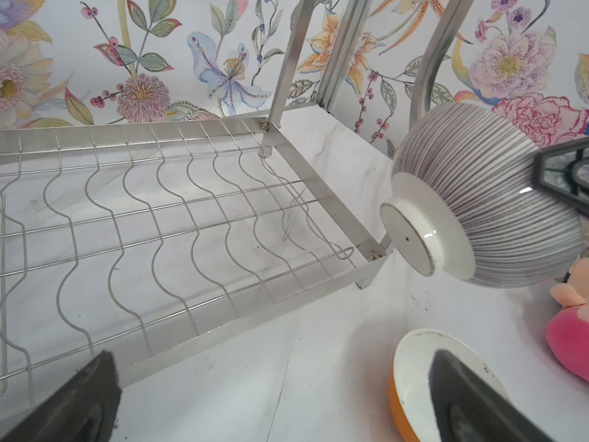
Prompt: The purple-grey striped bowl at (482, 208) remains still. In the picture, must the white-and-orange bowl at (414, 379) travel down or up to get to it?
A) up B) down
Response: A)

Prompt: Please say which way the purple-grey striped bowl at (482, 208) must be moved horizontally for it to be centred in this photo.
A) left B) right
Response: A)

Prompt: From the camera's view, is my hand to the left of the white-and-orange bowl at (414, 379)?
A) Yes B) No
Response: A)

Prompt: Would carrying the white-and-orange bowl at (414, 379) to the purple-grey striped bowl at (482, 208) move it farther from the camera or closer to the camera?
A) farther B) closer
Response: B)

